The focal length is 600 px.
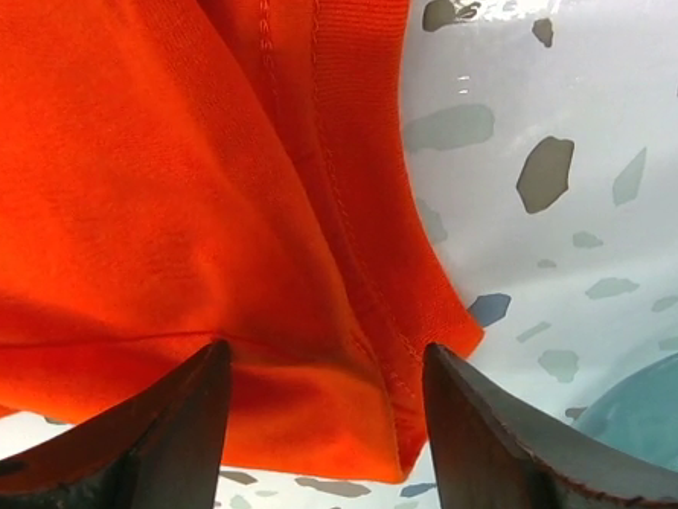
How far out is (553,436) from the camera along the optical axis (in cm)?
8.7

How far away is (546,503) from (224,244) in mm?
88

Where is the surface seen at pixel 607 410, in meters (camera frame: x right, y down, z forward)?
(0.091, 0.053, 0.201)

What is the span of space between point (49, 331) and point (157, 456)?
0.235 ft

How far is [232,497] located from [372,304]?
0.13 metres

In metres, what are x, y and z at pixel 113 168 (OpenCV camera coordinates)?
(-0.045, -0.017, 0.119)

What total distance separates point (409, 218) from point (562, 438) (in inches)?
2.58

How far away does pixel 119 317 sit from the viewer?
0.14 m

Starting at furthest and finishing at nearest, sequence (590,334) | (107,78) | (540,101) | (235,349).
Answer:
(590,334)
(235,349)
(540,101)
(107,78)

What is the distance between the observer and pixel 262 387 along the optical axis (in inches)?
6.12

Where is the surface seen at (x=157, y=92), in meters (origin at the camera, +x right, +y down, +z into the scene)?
(-0.032, -0.029, 0.107)

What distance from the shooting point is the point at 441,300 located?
155 mm

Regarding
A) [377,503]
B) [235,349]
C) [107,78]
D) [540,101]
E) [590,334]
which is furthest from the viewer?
[377,503]

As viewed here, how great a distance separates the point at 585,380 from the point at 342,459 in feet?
0.27

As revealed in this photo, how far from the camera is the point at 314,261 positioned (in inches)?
5.27

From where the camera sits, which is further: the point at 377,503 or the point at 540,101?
the point at 377,503

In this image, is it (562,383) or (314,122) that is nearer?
(314,122)

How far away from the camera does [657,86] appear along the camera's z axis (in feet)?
0.41

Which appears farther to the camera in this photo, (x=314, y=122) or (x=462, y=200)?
(x=462, y=200)

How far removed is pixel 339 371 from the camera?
153mm

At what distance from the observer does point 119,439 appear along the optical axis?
85 millimetres

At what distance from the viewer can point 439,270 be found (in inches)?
5.96

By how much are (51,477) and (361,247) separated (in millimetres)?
87
